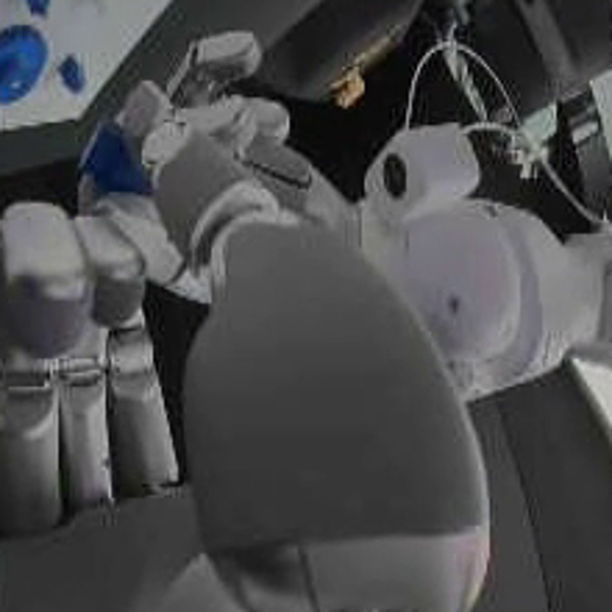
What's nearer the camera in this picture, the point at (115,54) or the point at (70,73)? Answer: The point at (70,73)
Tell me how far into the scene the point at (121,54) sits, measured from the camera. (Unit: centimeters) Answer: 28.6 cm
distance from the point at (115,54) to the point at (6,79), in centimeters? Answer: 13.2 cm
